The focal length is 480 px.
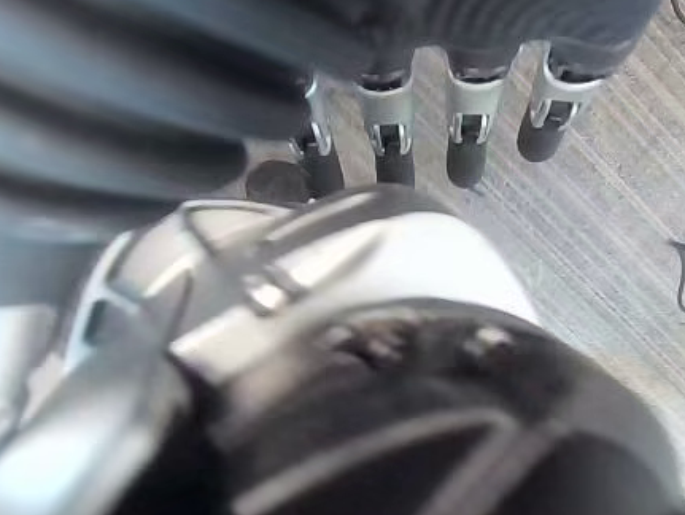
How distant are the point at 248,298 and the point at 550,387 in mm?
60

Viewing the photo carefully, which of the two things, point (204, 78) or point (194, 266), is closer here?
point (204, 78)

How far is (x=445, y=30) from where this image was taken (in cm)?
7.3

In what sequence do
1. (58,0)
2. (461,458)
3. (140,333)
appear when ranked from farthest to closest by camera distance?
1. (140,333)
2. (461,458)
3. (58,0)

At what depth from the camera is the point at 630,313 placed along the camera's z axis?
25.99 inches

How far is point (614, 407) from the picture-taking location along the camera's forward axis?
3.62 inches

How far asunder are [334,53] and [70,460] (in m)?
0.073

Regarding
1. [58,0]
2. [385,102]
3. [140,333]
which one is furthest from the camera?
[385,102]

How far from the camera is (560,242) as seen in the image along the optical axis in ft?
2.126

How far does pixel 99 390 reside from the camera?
87mm

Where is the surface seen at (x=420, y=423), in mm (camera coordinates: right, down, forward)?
(12, 27, 74)

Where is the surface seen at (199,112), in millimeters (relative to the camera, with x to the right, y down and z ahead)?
(-18, -18, 65)

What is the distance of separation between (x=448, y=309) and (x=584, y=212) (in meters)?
0.633

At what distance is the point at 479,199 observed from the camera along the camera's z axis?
642mm

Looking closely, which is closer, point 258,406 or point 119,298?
point 258,406

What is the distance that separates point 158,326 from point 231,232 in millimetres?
31

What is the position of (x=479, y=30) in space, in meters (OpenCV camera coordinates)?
(0.021, -0.034, 0.075)

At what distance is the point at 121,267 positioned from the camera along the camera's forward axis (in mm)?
113

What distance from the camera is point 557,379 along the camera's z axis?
3.42 inches

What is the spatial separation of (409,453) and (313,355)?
0.025 m

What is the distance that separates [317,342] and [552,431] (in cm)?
4.4

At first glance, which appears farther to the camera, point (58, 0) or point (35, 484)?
point (35, 484)

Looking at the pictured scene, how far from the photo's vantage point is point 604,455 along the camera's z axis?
0.245ft
